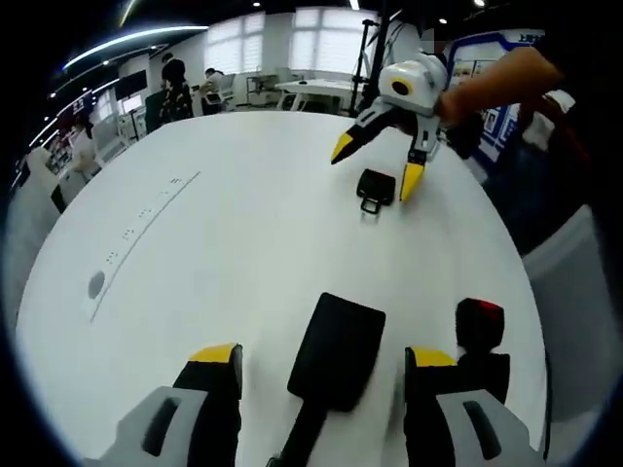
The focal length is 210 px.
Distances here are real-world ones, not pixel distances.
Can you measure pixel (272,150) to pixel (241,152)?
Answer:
About 0.060 metres apart.
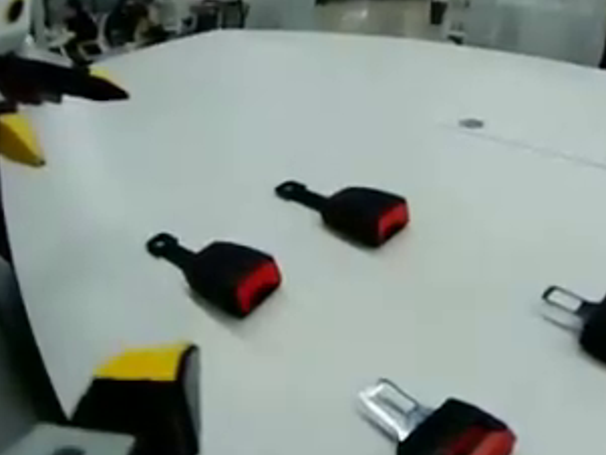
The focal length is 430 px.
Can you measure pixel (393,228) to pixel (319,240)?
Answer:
About 0.069 metres apart.
